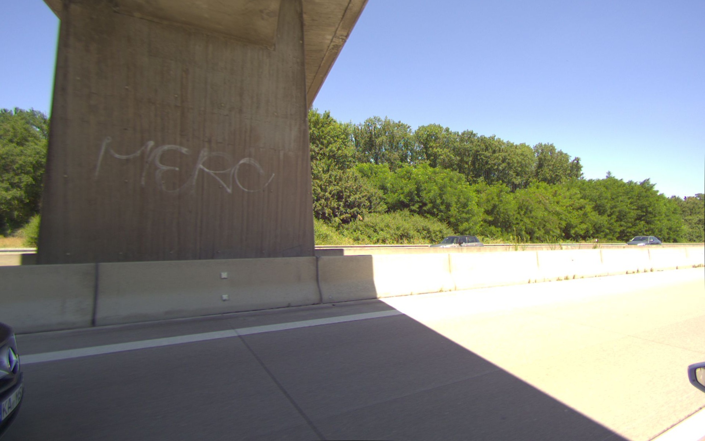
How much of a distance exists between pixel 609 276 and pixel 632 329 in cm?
679

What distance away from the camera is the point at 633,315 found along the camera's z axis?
243 inches

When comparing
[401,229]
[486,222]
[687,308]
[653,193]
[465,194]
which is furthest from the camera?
[653,193]

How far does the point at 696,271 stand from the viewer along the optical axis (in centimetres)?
1263

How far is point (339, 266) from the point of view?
23.9 ft

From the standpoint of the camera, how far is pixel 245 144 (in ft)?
23.4

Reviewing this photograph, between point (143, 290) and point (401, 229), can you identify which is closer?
point (143, 290)

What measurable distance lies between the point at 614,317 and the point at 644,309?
1.23 m

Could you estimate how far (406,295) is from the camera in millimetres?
7423

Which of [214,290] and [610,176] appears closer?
[214,290]

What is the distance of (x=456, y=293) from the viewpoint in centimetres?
781

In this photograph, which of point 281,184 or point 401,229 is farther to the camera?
point 401,229

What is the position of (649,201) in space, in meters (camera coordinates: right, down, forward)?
(48.28, -3.48, 59.30)

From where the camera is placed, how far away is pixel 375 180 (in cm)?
4597

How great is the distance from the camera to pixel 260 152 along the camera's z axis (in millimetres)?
7255

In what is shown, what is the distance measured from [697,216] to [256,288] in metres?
107

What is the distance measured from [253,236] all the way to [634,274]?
1193cm

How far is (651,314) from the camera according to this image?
20.5 feet

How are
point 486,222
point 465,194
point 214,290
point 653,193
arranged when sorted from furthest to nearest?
point 653,193 > point 486,222 > point 465,194 > point 214,290

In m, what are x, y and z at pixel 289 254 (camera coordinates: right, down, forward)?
(-1.40, 0.65, 7.78)

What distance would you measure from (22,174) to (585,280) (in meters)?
68.7

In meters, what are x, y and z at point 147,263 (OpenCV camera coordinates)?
(-3.23, 0.60, 5.62)

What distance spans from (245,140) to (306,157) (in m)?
1.31
